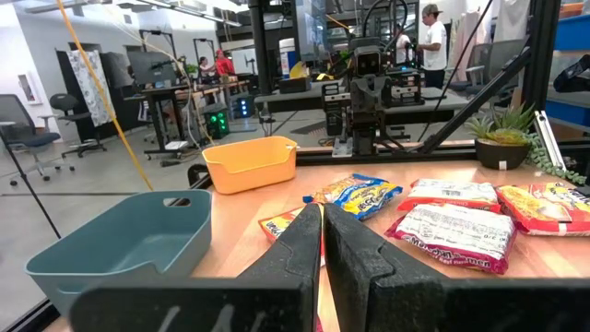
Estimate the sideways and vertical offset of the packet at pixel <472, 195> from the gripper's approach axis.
Move the gripper 25.3 cm right and 13.4 cm down.

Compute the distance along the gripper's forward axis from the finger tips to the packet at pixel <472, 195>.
Estimated 31.2 cm.

